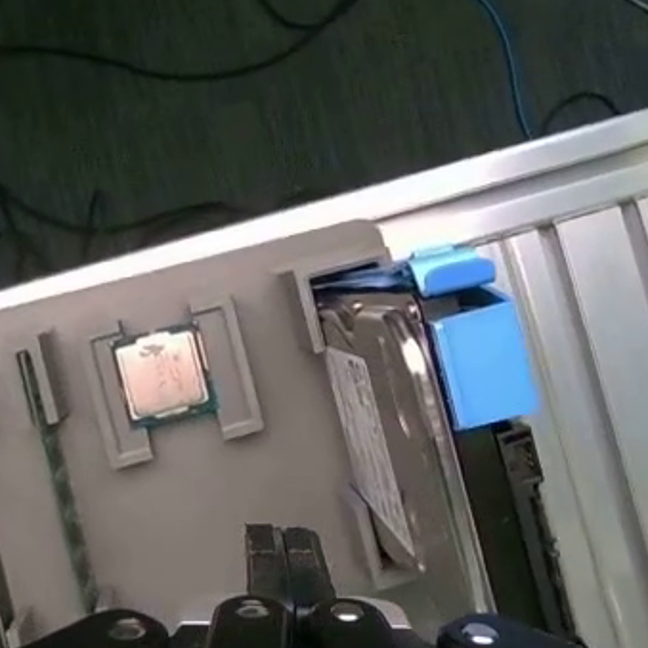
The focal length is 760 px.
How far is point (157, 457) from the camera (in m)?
0.318
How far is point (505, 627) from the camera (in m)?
0.109
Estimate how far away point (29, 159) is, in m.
1.132
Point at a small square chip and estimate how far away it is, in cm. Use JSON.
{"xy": [161, 366], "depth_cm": 30.7}
